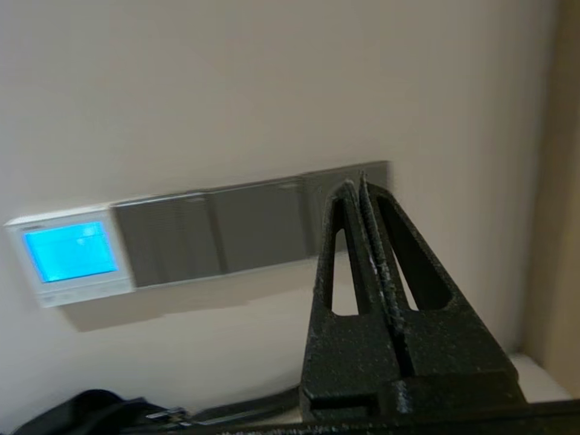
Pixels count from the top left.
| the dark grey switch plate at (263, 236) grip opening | 0.077 m |
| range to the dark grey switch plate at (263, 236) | 0.364 m |
